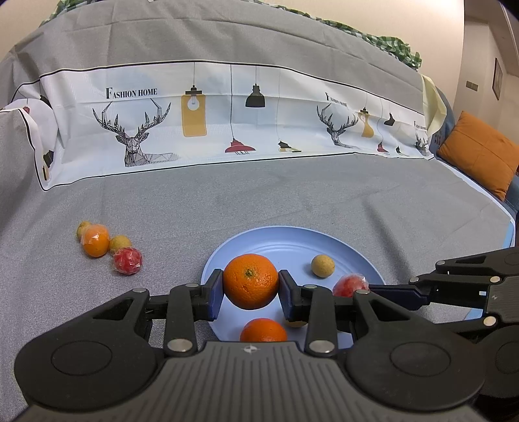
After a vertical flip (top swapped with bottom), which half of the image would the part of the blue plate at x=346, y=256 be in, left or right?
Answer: right
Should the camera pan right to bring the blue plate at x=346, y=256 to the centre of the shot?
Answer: yes
